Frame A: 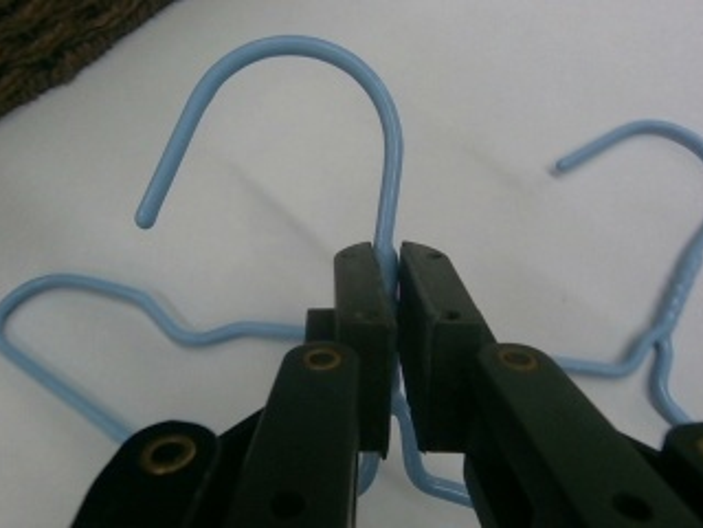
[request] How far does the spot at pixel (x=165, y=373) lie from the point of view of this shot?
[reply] 16.0 centimetres
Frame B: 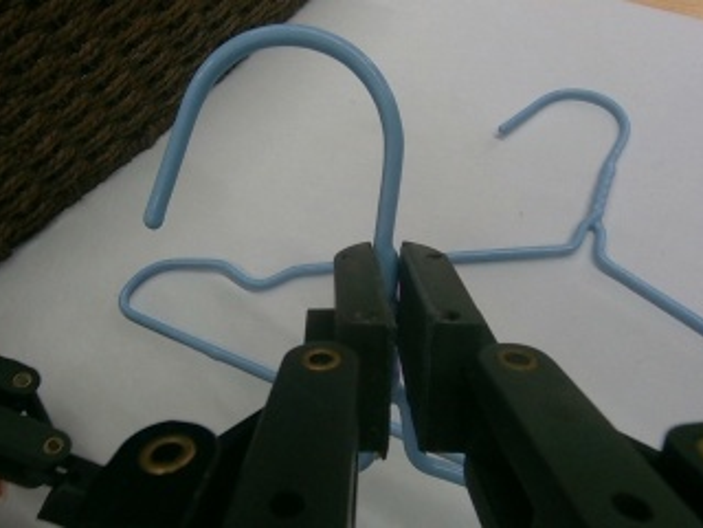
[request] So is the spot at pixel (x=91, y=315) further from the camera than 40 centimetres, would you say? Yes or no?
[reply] no
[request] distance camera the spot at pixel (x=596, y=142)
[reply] 24.1 centimetres
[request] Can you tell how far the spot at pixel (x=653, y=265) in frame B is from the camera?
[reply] 20.6 centimetres
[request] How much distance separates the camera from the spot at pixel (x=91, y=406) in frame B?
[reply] 21.2 centimetres
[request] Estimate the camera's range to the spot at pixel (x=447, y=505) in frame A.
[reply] 14.6 centimetres
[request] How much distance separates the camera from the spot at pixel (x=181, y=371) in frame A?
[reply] 16.0 centimetres
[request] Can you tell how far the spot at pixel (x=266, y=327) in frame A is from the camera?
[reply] 16.2 centimetres
